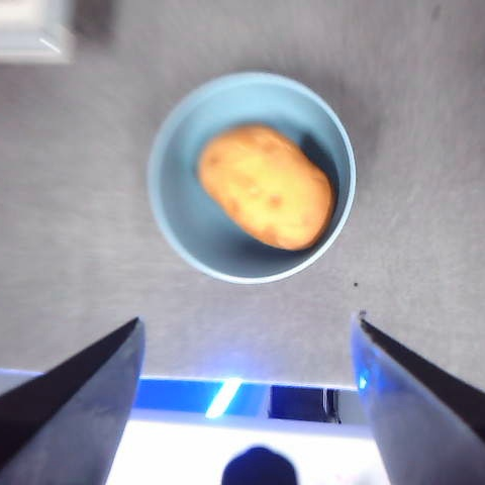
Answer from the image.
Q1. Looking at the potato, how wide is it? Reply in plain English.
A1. roughly 6 centimetres

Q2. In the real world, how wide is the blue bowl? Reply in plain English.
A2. Maybe 12 centimetres.

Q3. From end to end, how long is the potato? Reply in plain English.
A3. 9 centimetres end to end.

